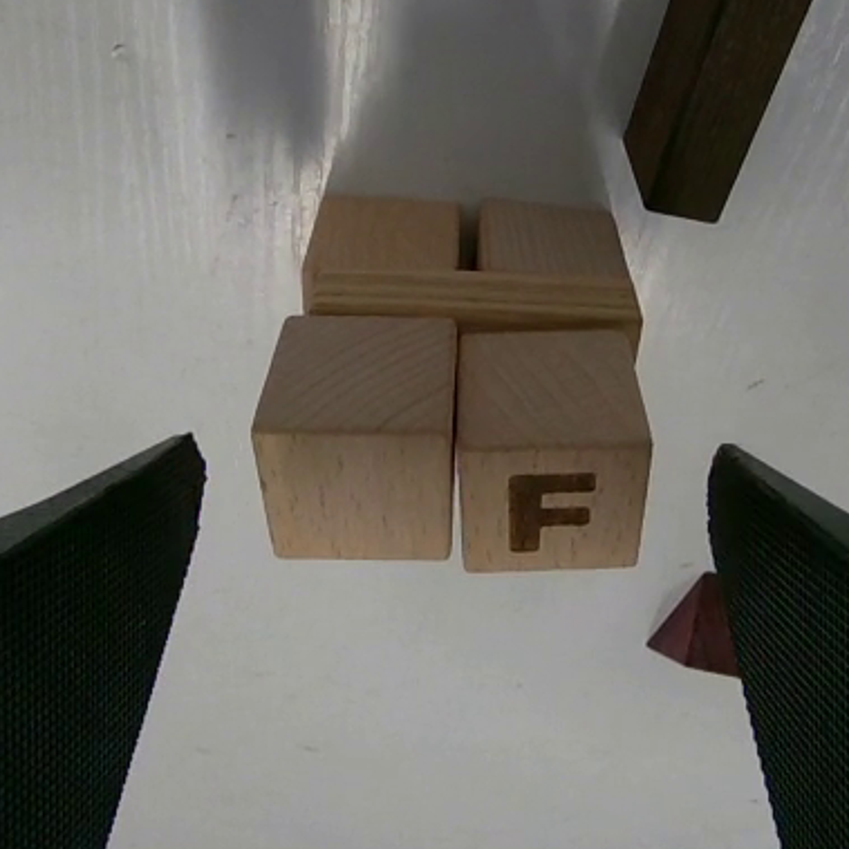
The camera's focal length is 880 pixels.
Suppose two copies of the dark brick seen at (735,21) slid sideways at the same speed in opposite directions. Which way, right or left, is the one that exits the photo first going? right
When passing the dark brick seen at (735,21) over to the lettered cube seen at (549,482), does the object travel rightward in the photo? no
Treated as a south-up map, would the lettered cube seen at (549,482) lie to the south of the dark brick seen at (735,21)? no
